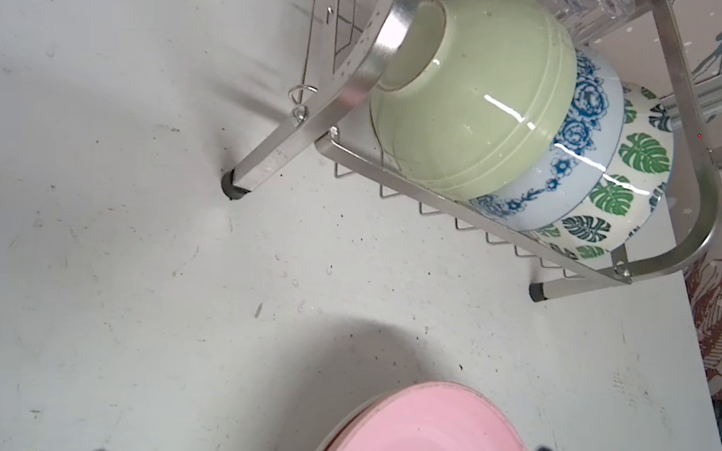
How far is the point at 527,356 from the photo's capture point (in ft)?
1.42

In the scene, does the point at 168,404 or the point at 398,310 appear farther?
the point at 398,310

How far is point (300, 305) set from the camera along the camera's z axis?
292 millimetres

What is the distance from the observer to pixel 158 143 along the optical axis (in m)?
0.25

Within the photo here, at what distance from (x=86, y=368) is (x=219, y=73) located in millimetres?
171

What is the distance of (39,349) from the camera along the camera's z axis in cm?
19.8

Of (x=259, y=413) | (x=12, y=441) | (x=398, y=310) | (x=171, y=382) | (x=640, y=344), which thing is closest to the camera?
(x=12, y=441)

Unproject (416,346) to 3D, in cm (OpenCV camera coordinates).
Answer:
(3.7, 7.8, 34.9)

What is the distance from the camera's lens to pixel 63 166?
0.22 m

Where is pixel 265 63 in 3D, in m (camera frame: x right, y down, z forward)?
(-0.065, -0.102, 0.316)

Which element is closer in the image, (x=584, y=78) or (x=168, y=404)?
(x=168, y=404)

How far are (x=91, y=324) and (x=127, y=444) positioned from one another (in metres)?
0.05

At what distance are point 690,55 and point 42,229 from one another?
88.9 cm

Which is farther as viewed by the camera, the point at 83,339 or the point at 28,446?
the point at 83,339

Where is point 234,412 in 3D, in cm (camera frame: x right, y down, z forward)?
(-6.6, 8.8, 25.0)

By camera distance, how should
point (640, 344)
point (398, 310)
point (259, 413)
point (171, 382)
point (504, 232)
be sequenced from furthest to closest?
point (640, 344) > point (398, 310) > point (504, 232) > point (259, 413) > point (171, 382)

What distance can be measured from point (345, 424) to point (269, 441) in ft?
0.15

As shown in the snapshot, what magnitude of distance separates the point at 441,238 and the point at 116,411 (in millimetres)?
260

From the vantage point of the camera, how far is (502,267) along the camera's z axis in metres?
0.44

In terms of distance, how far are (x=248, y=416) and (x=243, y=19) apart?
23.0 cm

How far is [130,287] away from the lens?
0.748 feet

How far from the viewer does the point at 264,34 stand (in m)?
0.32

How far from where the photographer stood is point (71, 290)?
210mm
